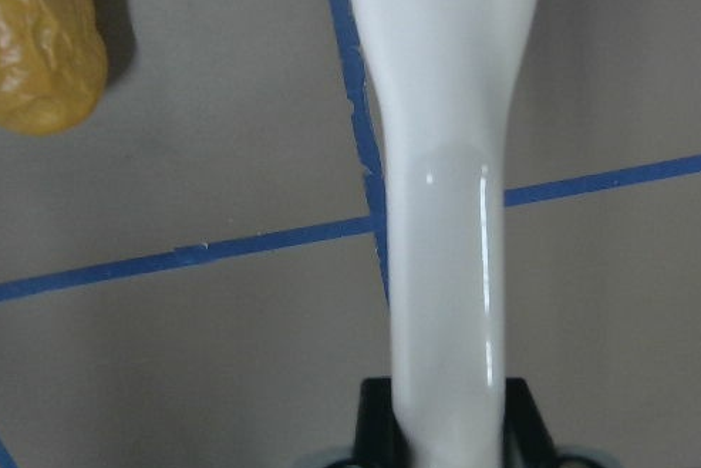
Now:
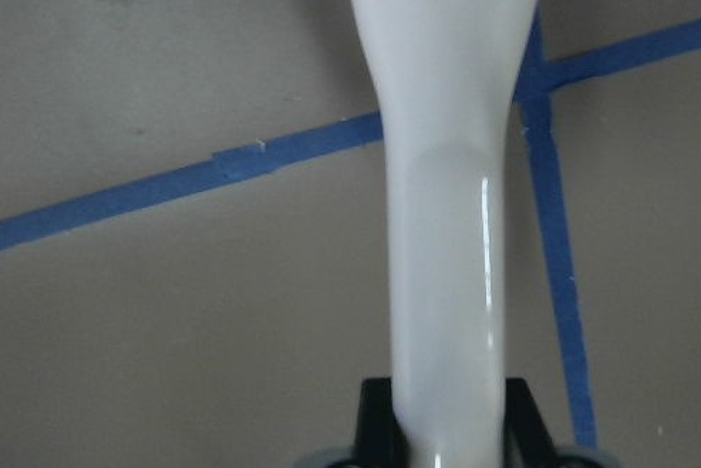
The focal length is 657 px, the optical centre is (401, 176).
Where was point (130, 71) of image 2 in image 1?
[125, 198]
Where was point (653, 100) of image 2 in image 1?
hidden
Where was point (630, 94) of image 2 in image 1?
hidden
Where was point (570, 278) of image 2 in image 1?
hidden
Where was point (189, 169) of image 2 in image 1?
[158, 257]
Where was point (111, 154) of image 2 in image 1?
[109, 244]
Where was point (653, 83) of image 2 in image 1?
hidden
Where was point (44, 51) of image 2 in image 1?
[73, 184]
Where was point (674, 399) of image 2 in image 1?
hidden
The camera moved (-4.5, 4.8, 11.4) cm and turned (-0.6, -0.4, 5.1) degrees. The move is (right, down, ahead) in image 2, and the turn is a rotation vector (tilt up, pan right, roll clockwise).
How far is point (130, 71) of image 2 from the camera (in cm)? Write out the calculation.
Match in image 1: (125, 198)
Lens distortion: small
With the camera's turn undone = (125, 198) rotated by (0.6, 0.4, -5.1) degrees = (133, 215)
Parallax in y = 215 - 71 = 144 px
Pixels from centre = 215 - 176 = 39 px
Depth = (focal length × move down - pixels from centre × move ahead) / parallax = (657 × 4.8 - 39 × 11.4) / 144 = (3153.6 - 444.6) / 144 = 2709 / 144 = 18.8 cm
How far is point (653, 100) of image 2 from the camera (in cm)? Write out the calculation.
Match in image 1: hidden, so can't triangulate
Depth ≈ 21.6 cm
